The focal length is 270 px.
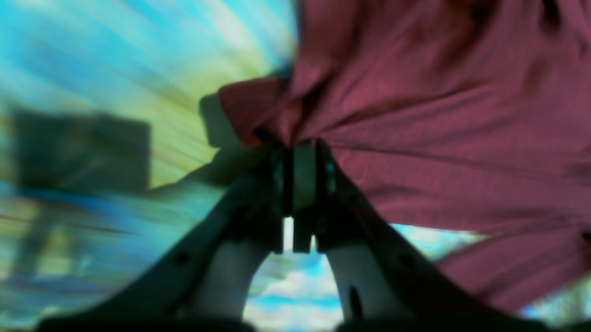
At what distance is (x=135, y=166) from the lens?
11.3 cm

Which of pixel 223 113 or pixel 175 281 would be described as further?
pixel 223 113

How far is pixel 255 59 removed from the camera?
0.384 ft

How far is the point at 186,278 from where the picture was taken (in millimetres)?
57

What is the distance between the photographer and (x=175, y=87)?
11.1 cm

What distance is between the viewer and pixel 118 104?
0.106 metres

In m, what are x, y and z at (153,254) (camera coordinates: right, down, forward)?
(-0.065, 0.041, 0.123)

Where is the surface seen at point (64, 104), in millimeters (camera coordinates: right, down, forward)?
(-85, -23, 101)

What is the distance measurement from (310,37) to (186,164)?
0.253ft

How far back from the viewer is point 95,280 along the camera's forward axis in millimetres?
118

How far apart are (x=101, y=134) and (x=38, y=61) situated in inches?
1.21

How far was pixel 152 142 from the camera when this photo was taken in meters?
0.113

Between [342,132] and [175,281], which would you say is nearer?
[175,281]

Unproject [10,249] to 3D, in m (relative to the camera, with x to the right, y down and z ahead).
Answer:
(-0.111, 0.033, 0.104)

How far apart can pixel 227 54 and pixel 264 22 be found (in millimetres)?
21

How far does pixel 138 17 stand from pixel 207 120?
44mm

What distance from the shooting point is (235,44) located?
11.5 cm

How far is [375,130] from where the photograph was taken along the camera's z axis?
0.135m

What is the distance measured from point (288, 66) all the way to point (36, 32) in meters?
0.089
